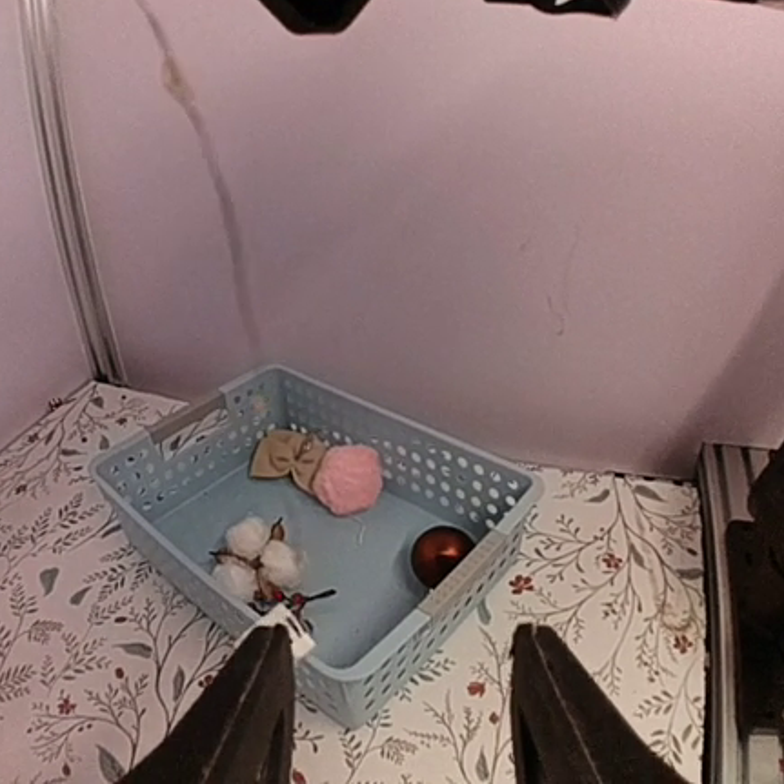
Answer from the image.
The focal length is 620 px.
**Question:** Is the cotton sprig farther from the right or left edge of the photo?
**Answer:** right

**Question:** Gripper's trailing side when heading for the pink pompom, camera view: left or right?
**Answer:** right

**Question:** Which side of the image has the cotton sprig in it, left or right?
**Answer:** left

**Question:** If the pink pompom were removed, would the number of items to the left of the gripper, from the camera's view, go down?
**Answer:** yes

